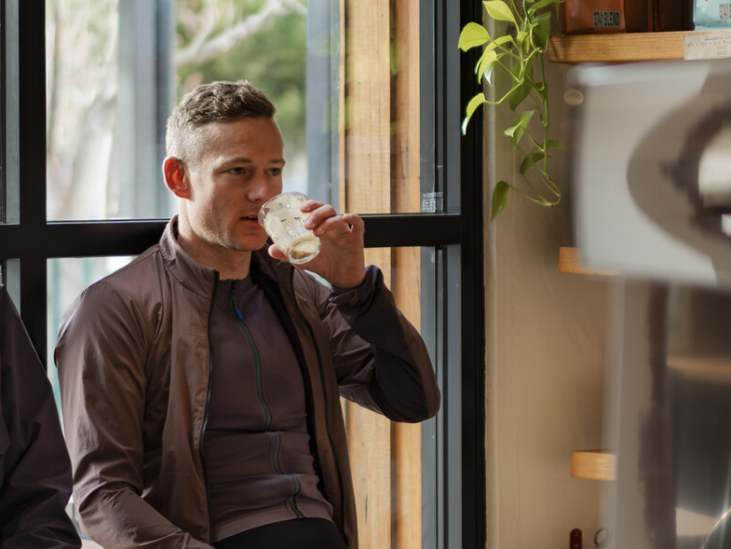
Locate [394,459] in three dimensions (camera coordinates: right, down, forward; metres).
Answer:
(0.06, 0.37, 3.65)

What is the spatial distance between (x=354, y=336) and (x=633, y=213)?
190 centimetres

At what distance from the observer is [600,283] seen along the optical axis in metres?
3.81

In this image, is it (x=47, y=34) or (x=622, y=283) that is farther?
(x=47, y=34)

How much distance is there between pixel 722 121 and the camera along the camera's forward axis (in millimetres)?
1209

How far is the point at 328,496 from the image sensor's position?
298cm

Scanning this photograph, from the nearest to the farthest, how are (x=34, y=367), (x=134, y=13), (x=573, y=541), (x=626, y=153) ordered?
(x=626, y=153) → (x=34, y=367) → (x=134, y=13) → (x=573, y=541)

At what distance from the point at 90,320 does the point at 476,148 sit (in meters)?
1.09

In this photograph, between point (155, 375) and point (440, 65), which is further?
point (440, 65)

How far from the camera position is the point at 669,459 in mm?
1310

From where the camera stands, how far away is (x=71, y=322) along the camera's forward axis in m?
2.85

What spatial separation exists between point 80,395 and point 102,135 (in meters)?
0.57

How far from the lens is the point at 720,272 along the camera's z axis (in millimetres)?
1238

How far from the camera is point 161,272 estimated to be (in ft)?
9.51

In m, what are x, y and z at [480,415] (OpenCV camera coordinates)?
(0.23, 0.28, 3.68)

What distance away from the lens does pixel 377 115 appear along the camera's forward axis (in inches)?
142

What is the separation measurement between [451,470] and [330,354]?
71cm

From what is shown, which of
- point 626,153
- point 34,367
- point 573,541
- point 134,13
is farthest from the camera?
point 573,541

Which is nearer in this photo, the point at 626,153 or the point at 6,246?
the point at 626,153

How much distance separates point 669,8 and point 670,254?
2400 millimetres

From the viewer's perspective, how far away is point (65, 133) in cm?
311

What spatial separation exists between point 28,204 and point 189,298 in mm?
294

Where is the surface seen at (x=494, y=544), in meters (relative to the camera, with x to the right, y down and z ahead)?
(0.26, 0.55, 3.70)
